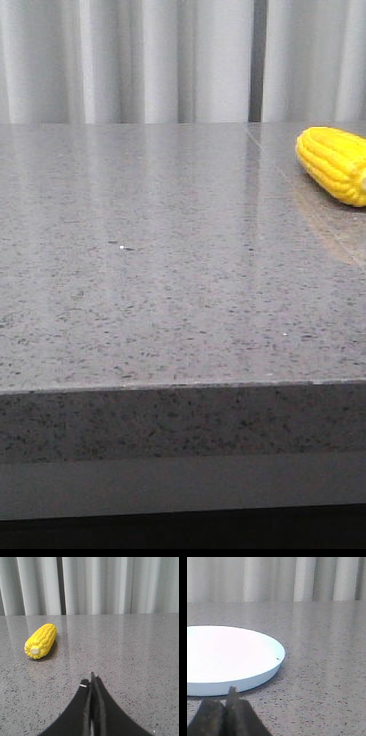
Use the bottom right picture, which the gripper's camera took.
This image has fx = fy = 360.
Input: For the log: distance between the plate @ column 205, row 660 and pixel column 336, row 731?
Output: 192 millimetres
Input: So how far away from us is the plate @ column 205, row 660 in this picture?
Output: 437 millimetres
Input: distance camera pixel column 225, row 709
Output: 119 millimetres
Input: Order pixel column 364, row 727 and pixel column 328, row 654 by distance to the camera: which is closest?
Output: pixel column 364, row 727
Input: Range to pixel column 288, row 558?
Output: 757 millimetres
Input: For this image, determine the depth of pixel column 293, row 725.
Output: 315 millimetres
